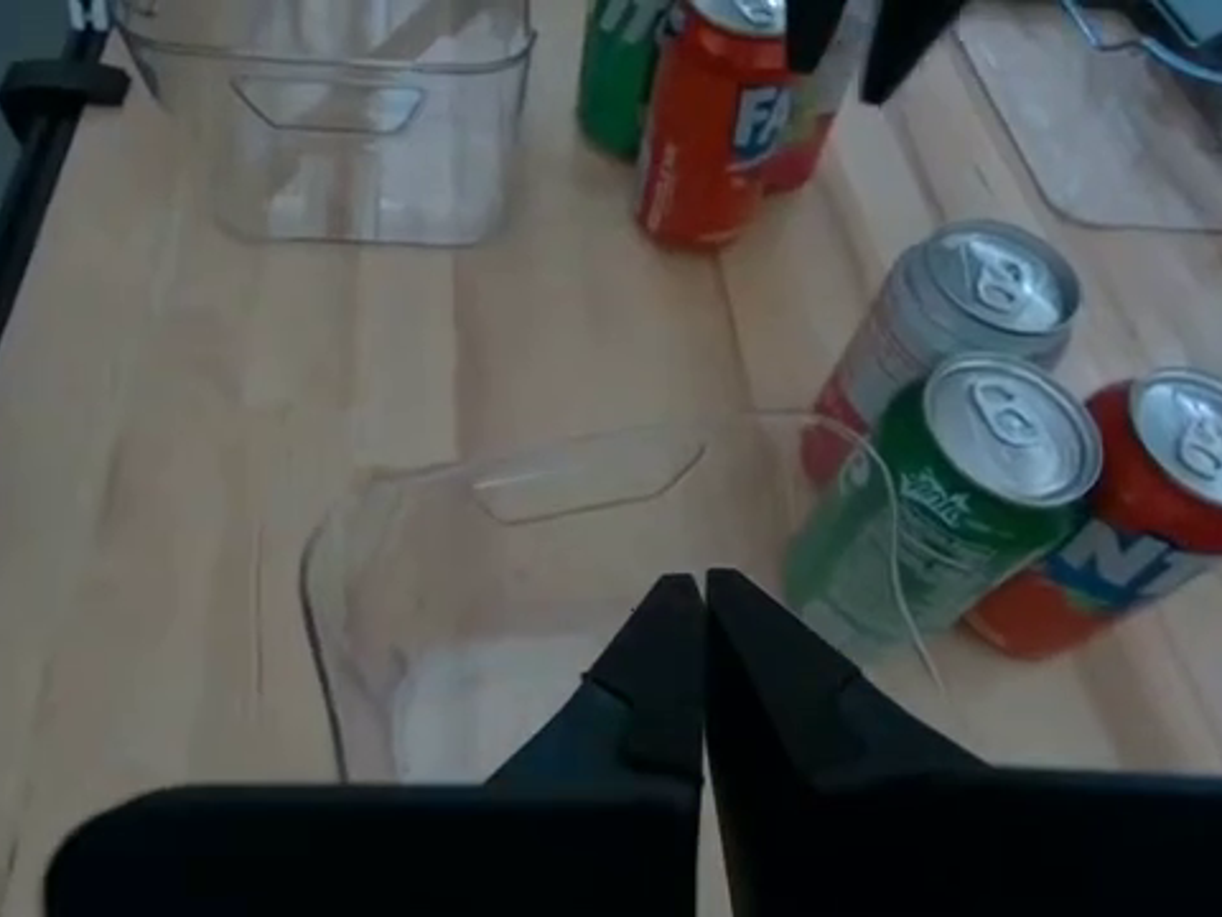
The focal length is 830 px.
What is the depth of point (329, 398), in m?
0.361
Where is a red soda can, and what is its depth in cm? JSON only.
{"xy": [721, 103], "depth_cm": 36.3}
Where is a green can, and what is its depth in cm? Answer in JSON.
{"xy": [986, 444], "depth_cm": 23.4}
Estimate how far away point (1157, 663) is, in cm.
34.1
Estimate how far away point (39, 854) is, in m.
0.256
